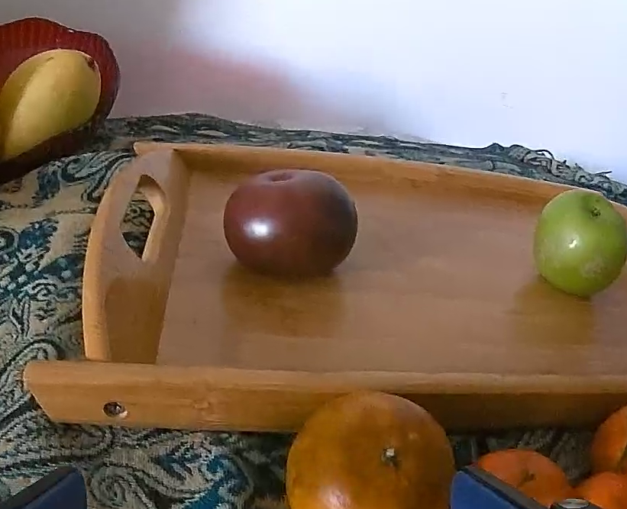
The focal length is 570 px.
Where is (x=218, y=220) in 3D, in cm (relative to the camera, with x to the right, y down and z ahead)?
(-5.6, -2.0, 33.5)

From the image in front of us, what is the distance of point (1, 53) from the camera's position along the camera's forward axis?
1.582ft

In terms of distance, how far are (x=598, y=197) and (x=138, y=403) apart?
0.269 m

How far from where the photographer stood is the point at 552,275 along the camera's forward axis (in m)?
0.302

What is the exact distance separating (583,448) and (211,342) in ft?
0.539

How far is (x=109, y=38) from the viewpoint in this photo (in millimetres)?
625

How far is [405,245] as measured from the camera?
337mm

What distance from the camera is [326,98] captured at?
2.255 ft

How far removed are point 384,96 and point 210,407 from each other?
22.69 inches

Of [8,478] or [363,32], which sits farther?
[363,32]

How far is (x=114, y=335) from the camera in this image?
20.1 cm

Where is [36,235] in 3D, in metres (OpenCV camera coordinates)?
(-0.161, -0.015, 0.305)

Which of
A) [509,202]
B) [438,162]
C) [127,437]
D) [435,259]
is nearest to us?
[127,437]

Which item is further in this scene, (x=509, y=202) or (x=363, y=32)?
(x=363, y=32)

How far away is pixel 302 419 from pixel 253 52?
554 mm

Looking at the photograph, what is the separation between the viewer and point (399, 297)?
0.284 m

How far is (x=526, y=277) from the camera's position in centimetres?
32.4

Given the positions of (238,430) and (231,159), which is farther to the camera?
(231,159)

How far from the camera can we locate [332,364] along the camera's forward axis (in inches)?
9.15

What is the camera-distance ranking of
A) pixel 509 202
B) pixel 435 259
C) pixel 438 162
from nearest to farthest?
pixel 435 259 → pixel 509 202 → pixel 438 162

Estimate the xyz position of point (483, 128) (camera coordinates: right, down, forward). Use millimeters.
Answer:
(223, -170, 718)

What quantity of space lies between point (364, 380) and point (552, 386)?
0.254ft

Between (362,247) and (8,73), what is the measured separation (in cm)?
40.0
